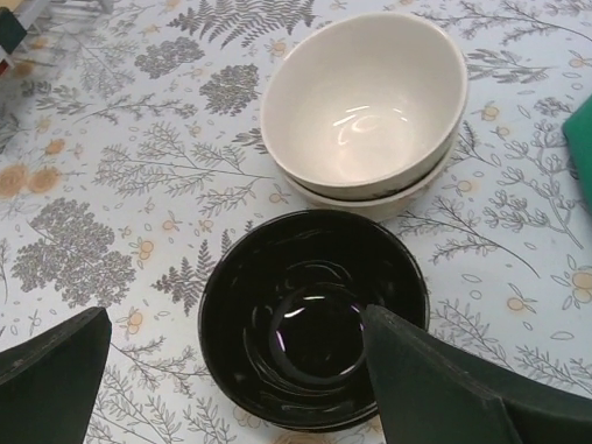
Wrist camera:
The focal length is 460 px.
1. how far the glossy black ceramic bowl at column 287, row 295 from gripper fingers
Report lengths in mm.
~125 mm.
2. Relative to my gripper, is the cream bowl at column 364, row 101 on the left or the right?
Right.
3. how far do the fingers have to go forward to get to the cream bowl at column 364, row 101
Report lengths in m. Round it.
~0.20 m.
